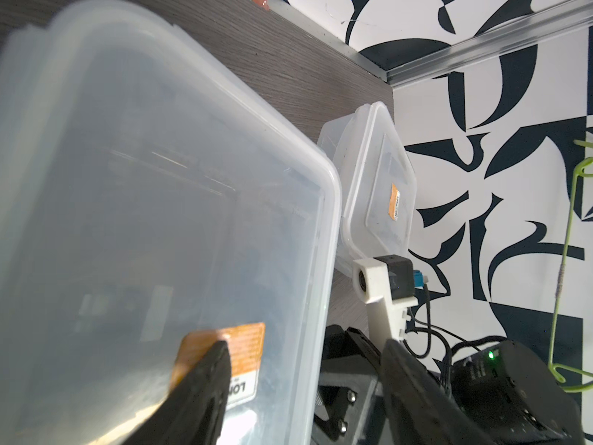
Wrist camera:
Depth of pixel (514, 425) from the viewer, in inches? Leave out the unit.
6.1
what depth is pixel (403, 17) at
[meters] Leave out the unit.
0.375
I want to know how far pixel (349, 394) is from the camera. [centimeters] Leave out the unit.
17.1
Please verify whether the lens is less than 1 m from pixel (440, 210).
yes
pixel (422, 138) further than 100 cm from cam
no
